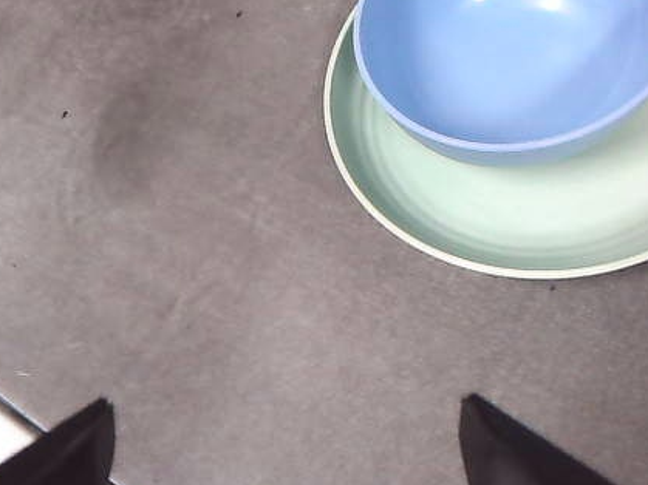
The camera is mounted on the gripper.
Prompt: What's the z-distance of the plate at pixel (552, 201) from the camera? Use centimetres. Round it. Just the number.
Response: 33

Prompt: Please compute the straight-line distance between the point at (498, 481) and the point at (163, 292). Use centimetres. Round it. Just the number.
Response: 28

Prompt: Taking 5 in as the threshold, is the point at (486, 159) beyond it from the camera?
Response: Yes

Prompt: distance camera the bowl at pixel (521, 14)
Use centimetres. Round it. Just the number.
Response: 37

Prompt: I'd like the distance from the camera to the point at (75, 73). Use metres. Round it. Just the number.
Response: 0.43

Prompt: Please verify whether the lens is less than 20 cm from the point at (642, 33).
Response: No

